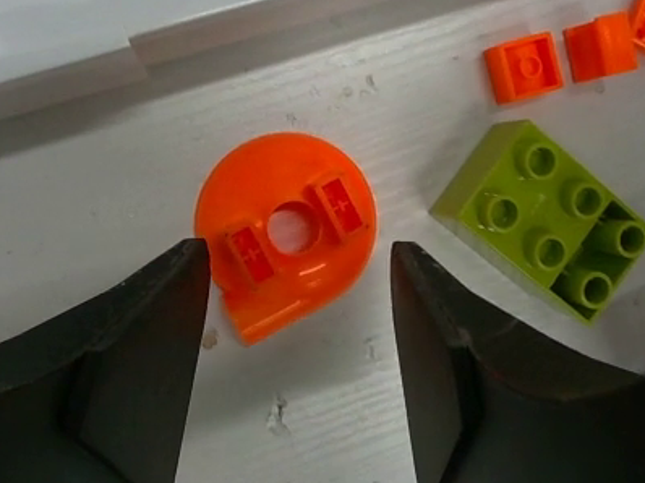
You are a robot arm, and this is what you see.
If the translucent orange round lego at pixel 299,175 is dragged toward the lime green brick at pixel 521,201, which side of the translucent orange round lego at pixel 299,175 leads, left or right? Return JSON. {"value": "right"}
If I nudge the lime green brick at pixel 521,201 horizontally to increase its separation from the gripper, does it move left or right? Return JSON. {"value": "right"}
